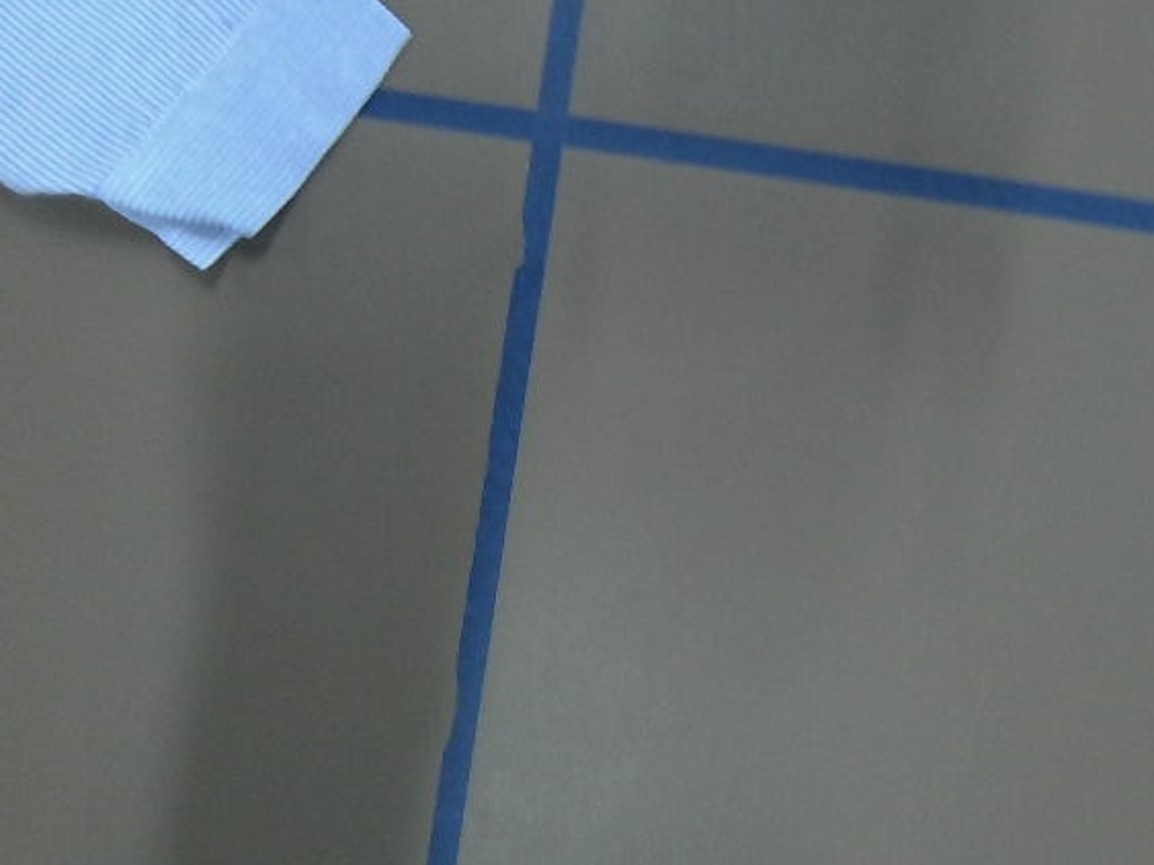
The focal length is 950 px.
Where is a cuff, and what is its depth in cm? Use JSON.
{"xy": [249, 132], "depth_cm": 30.3}
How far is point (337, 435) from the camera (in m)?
0.31
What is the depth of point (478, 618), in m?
0.32
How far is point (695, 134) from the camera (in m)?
0.30
